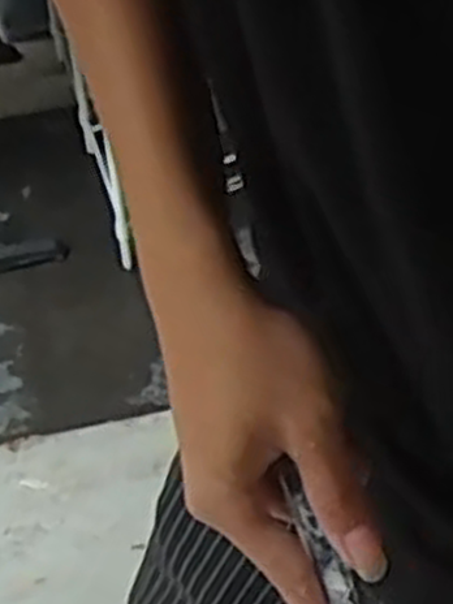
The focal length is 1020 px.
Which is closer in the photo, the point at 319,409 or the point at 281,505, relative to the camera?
the point at 319,409

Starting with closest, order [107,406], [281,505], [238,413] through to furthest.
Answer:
[238,413] → [281,505] → [107,406]

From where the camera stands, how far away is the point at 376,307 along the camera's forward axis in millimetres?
356

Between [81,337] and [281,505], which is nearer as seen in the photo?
[281,505]

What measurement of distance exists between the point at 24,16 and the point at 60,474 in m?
1.301

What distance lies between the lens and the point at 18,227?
2072 mm

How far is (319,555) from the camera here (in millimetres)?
383

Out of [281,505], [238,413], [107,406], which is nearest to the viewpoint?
[238,413]

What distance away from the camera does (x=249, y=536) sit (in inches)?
14.76

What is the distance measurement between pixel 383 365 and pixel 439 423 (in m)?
0.031

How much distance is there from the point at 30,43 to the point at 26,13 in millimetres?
69

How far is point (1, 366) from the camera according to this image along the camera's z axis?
5.897 ft

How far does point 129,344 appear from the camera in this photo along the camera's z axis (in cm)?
180.0

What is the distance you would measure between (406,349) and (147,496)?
125.1 cm

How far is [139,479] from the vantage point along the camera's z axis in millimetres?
1577

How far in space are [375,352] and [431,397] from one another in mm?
26

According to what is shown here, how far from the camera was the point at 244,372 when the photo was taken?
363 mm

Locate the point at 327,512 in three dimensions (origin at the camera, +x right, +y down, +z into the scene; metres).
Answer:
(0.037, 0.076, 0.369)

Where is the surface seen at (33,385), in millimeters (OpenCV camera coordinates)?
(-332, 145, 1754)

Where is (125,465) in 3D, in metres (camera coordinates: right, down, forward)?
(-0.158, 0.257, 1.599)

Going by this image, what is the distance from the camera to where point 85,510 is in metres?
1.556

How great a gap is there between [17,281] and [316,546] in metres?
1.619
